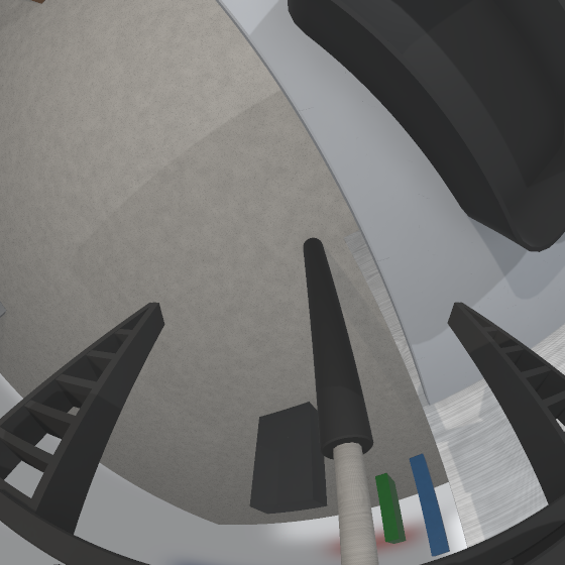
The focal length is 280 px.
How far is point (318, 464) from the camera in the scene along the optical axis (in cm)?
134.9

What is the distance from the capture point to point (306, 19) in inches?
5.42

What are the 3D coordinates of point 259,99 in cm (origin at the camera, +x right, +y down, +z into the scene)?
(-9.0, -72.5, 92.6)

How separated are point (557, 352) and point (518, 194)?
1.036 ft

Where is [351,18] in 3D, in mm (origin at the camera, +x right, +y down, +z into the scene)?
(39, -151, 103)

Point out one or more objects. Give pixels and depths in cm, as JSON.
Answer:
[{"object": "bin", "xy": [468, 94], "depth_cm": 17.2}]

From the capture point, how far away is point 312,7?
0.379 ft

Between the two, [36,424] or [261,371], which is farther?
[261,371]

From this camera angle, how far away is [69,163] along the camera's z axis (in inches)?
40.29

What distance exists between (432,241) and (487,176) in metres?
0.112

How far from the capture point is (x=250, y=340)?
147.2 centimetres

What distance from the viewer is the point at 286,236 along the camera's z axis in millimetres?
1196

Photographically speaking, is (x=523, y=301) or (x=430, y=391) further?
(x=430, y=391)

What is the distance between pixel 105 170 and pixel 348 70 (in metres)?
1.303

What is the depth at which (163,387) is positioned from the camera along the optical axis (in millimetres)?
1715

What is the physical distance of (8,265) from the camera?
4.291ft

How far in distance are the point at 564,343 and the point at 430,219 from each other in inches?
15.38

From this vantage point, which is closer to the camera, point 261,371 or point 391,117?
point 391,117
